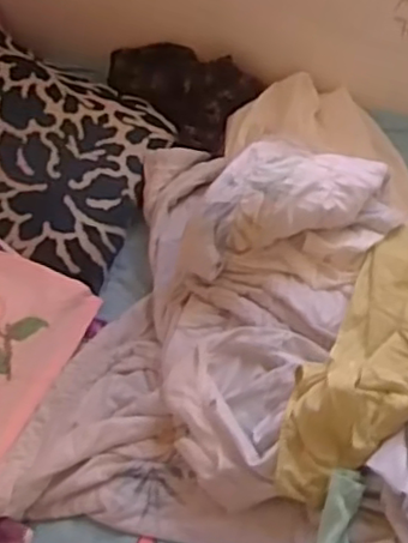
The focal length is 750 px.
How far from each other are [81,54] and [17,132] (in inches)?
15.20

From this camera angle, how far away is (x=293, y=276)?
113.9cm

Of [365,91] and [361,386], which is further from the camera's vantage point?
[365,91]

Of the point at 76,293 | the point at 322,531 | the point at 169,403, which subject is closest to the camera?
the point at 322,531

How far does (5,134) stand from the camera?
1380 millimetres

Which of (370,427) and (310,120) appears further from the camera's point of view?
(310,120)

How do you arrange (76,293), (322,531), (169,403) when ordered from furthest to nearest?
(76,293), (169,403), (322,531)

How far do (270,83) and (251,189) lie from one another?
1.437 feet

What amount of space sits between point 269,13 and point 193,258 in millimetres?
517

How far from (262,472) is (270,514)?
79mm

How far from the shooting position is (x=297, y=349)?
1088 millimetres

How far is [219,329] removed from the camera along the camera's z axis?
113.8 centimetres

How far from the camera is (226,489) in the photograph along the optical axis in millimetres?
1009

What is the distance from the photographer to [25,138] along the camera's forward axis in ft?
4.510

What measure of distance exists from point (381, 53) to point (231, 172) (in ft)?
1.339

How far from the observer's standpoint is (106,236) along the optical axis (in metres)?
1.316

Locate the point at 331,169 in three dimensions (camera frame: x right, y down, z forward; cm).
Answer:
(19.3, -15.4, 111.3)

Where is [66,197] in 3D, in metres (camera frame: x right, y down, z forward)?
(-0.231, -0.128, 1.304)

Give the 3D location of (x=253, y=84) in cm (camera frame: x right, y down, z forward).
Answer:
(9.9, -36.7, 145.6)

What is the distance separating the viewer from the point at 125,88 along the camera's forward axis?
148.2 centimetres

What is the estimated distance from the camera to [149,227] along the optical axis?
1.344m

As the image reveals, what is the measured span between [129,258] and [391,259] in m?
0.483

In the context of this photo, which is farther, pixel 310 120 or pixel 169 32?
pixel 169 32
